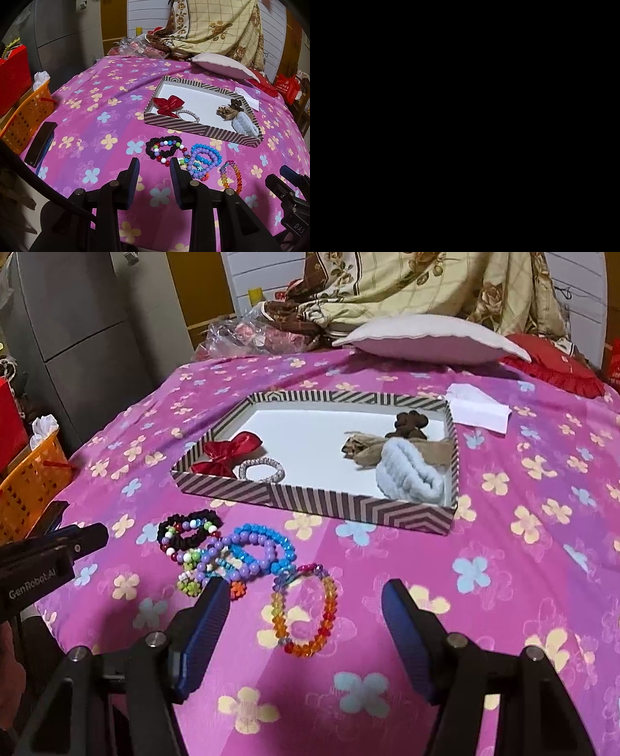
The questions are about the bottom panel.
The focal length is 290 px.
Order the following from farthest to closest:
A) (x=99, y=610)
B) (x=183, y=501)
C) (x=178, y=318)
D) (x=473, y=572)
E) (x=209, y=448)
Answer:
(x=178, y=318), (x=209, y=448), (x=183, y=501), (x=99, y=610), (x=473, y=572)

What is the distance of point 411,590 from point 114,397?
1.537m

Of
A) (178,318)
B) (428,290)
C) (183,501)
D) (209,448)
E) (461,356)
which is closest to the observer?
(183,501)

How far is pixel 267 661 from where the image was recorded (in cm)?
19.0

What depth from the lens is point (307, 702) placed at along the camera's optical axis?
6.46 inches

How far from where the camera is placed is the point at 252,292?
1018mm

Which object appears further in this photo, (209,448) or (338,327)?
(338,327)

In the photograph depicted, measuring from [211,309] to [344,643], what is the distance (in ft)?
5.107

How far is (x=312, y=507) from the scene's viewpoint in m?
0.283

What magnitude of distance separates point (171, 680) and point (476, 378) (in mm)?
651

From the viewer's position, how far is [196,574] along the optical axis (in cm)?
24.2

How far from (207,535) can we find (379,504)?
0.586 ft

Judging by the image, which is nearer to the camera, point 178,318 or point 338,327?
point 338,327

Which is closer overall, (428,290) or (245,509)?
(245,509)

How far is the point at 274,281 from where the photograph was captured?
0.992 metres

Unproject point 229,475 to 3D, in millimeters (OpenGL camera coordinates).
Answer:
(-99, 35, -343)

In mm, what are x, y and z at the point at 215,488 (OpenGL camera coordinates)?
(-109, 19, -318)

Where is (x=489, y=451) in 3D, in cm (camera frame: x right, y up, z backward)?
(23.2, 6.9, -31.3)

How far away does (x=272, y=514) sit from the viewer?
11.89 inches

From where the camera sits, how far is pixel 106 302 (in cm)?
88.3

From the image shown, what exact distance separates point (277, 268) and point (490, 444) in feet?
3.975

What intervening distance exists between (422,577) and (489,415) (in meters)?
0.296

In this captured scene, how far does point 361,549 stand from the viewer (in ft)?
0.831
